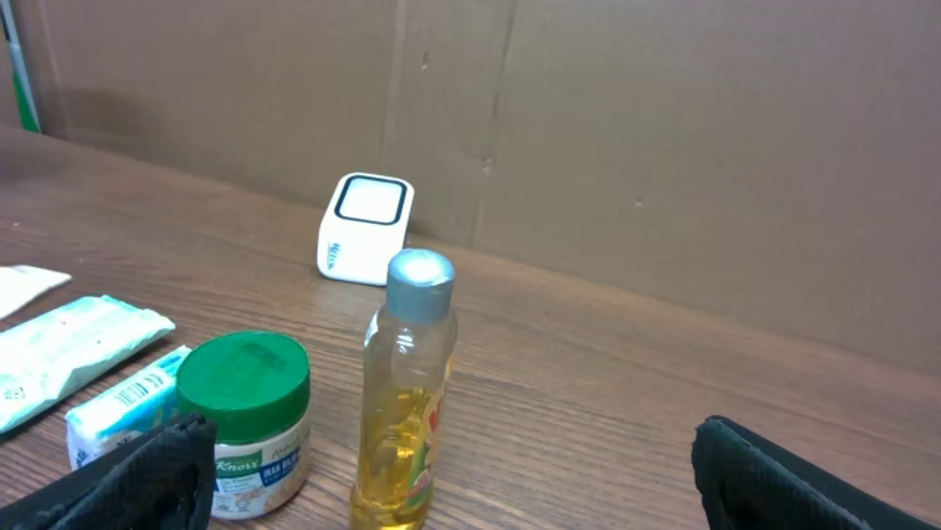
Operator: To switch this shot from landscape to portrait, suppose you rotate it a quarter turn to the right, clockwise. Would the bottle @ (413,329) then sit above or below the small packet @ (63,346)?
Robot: Below
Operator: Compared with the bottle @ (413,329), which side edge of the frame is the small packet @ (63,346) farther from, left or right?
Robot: Right
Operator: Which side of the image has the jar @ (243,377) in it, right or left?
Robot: Left
